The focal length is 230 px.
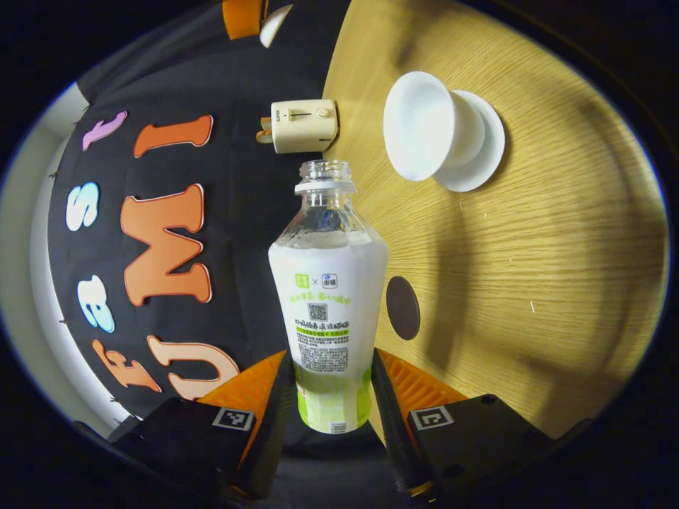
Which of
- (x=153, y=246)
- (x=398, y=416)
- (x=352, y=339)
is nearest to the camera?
(x=398, y=416)

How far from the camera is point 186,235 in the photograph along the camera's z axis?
532 millimetres

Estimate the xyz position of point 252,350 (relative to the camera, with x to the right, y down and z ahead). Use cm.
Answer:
(-26.4, 33.6, 60.3)

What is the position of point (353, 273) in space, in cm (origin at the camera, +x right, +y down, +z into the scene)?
(0.6, 0.9, 9.1)

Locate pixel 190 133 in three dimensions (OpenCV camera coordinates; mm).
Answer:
(-430, -410, 465)

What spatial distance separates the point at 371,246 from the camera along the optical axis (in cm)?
9.5

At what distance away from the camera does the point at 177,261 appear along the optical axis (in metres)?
0.530

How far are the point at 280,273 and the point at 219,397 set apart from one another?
7.7 cm

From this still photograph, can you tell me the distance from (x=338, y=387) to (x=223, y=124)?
733 mm

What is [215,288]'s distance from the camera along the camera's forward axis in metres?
0.567

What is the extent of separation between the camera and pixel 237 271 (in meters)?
0.580

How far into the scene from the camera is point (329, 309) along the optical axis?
94 mm

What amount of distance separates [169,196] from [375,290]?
667mm

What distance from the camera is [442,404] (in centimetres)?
7.4

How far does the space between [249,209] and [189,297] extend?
344 mm

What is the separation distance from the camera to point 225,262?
0.570 m

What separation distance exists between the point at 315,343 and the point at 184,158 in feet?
2.218

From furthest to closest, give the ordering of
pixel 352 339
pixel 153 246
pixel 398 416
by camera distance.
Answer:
pixel 153 246 > pixel 352 339 > pixel 398 416

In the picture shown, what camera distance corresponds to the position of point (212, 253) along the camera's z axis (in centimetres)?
55.9

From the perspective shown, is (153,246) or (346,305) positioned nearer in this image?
(346,305)

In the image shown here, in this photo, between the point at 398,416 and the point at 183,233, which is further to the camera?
the point at 183,233

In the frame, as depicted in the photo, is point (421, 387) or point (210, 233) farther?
point (210, 233)

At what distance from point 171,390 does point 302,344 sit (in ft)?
3.056
